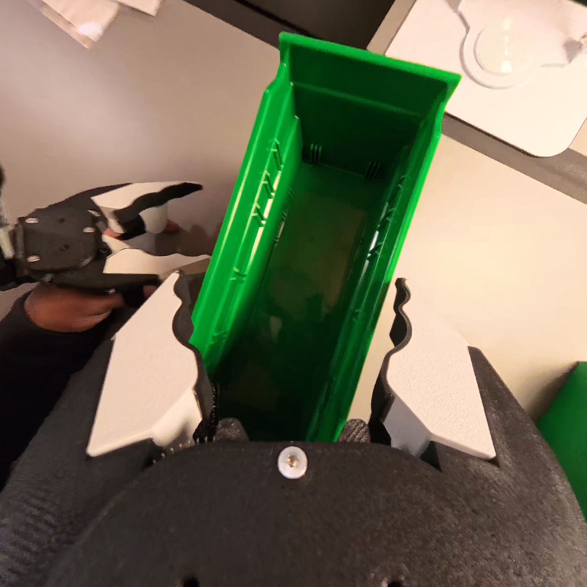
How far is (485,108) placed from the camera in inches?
10.96

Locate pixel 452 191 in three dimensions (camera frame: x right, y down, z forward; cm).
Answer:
(18.3, -11.7, 28.3)

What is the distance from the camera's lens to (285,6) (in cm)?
30.5

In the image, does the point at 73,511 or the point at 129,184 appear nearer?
the point at 73,511

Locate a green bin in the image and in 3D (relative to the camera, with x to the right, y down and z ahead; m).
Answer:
(320,241), at (0.026, -0.049, 0.232)

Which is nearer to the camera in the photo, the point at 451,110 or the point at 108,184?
the point at 451,110

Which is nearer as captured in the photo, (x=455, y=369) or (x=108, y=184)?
(x=455, y=369)

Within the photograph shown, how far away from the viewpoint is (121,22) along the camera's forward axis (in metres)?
0.323

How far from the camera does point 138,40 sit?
32.0 centimetres

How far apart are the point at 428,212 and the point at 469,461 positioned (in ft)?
0.948

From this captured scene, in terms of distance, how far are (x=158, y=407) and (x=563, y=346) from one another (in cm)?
38.6

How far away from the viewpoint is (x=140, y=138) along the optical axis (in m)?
0.317

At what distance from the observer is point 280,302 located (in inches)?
9.11

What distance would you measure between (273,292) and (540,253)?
0.298m

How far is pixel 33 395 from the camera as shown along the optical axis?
0.254 metres

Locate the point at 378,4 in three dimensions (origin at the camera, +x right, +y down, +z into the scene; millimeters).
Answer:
(102, -346, 295)

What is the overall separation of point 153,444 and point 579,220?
42.2 centimetres

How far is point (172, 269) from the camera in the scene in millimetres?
210
